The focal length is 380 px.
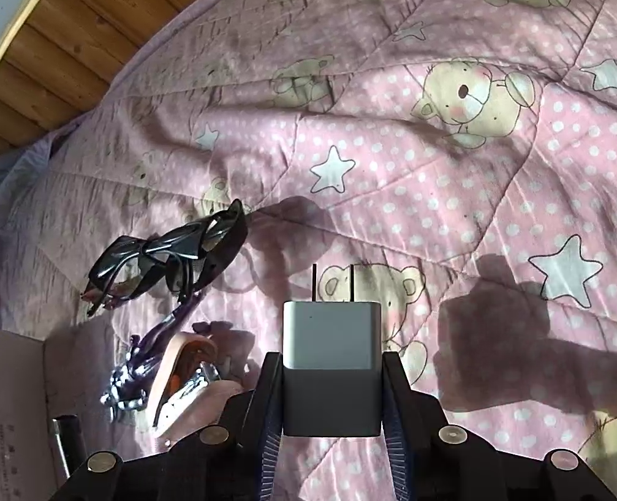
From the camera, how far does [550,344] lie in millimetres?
116

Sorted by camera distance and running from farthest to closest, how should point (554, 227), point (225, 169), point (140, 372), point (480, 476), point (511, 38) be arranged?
point (225, 169) → point (140, 372) → point (511, 38) → point (554, 227) → point (480, 476)

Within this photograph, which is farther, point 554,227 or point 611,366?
point 554,227

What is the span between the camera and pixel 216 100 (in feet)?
1.020

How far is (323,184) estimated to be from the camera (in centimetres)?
20.7

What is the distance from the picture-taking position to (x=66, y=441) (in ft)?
0.428

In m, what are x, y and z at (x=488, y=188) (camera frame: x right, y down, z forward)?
(0.076, -0.027, 0.147)

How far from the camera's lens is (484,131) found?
16.4cm

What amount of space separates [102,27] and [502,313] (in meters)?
0.642

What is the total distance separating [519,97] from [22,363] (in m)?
0.483

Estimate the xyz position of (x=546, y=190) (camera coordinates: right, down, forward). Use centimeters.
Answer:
(9.9, -2.6, 13.4)

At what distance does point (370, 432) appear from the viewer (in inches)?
4.00

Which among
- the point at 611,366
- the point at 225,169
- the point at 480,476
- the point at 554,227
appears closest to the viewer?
the point at 480,476

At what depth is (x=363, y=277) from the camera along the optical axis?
171mm

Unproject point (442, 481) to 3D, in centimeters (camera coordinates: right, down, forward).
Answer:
(2.7, 4.8, 6.4)

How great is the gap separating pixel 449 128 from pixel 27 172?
2.574ft

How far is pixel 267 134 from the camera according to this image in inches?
9.46

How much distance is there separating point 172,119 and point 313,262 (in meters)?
0.241

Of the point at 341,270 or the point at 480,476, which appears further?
the point at 341,270

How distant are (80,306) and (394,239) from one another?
1.025 feet

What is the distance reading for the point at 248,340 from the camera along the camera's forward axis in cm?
19.3

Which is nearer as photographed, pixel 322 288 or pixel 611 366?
pixel 611 366

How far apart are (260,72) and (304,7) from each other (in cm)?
9.1
